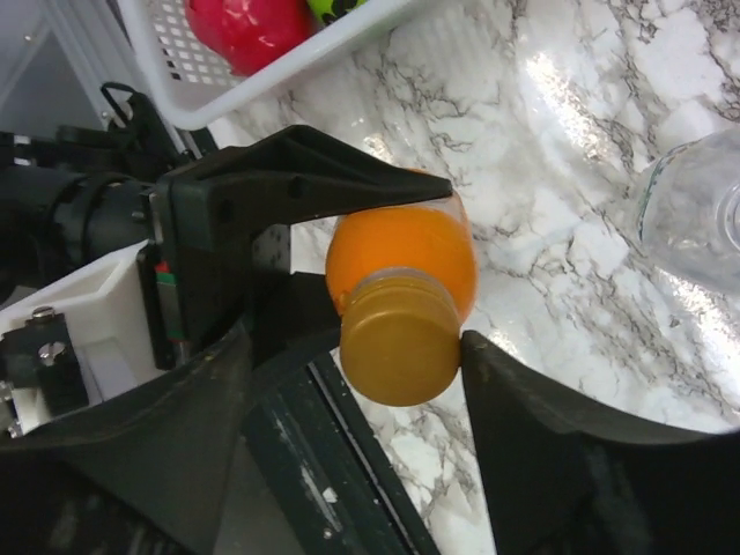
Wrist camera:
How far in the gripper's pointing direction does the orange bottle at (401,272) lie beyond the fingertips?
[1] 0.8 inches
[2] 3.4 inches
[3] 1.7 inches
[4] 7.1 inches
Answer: 1
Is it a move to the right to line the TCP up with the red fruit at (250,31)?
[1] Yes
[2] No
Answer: 2
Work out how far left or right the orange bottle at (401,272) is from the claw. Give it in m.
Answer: 0.016 meters to the right
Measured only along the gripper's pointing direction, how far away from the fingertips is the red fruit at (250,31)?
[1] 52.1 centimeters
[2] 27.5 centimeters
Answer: 2
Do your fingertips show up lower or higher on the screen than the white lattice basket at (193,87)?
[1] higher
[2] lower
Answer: 2
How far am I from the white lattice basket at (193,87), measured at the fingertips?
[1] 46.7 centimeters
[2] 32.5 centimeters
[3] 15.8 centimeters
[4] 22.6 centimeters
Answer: 2
